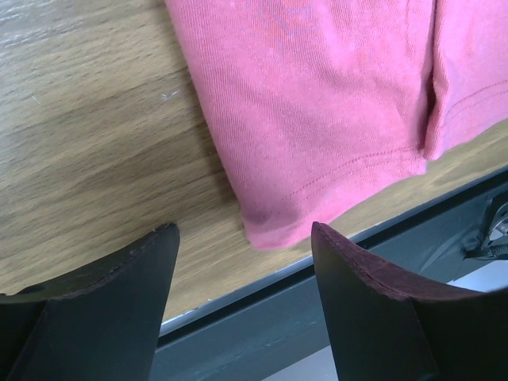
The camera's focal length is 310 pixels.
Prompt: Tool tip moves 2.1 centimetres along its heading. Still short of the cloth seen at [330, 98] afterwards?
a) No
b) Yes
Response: b) Yes

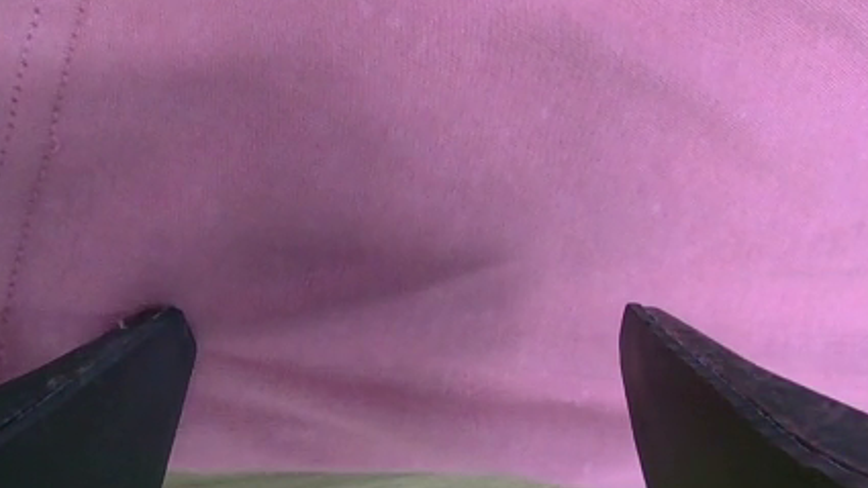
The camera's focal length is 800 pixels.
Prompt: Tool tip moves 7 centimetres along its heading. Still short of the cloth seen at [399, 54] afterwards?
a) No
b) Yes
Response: a) No

